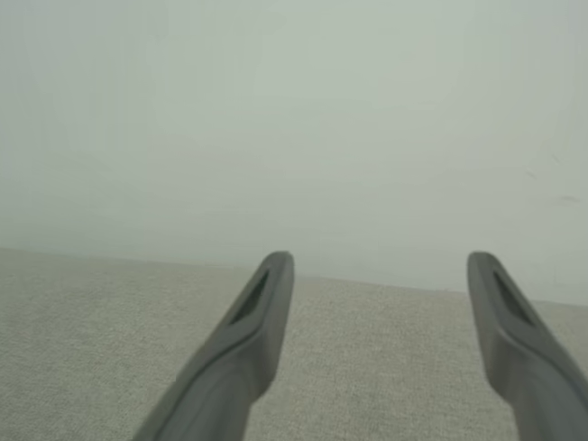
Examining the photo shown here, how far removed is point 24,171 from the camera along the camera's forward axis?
0.77 m

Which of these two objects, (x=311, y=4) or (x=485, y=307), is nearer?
(x=485, y=307)

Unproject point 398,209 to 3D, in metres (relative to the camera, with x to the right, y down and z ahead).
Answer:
(0.143, -0.016, 0.596)

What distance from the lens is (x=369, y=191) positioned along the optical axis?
60.0cm

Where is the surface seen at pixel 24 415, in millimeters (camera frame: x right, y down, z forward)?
(-178, 131, 320)

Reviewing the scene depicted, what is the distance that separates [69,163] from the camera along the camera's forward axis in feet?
2.43

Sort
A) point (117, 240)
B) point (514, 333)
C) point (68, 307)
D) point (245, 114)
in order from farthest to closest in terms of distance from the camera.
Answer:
point (117, 240)
point (245, 114)
point (68, 307)
point (514, 333)

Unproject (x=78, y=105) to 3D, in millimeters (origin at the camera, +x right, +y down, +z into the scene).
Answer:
(-303, -164, 699)

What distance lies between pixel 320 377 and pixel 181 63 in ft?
1.55

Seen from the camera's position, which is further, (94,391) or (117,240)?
(117,240)

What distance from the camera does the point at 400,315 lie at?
1.328ft

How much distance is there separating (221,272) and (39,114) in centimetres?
41.0

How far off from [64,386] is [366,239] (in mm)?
400

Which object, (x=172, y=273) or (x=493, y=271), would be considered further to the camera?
(x=172, y=273)

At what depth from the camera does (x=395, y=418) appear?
285 millimetres

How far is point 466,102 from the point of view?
0.52m

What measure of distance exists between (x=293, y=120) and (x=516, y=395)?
55.8 centimetres

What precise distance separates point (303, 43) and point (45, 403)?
0.46 meters

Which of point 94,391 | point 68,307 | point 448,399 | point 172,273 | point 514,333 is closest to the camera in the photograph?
point 514,333

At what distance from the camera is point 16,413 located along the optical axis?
322 millimetres

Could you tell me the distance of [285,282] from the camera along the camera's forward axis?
0.10m

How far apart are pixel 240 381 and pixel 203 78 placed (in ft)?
1.96

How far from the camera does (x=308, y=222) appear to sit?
64.4cm
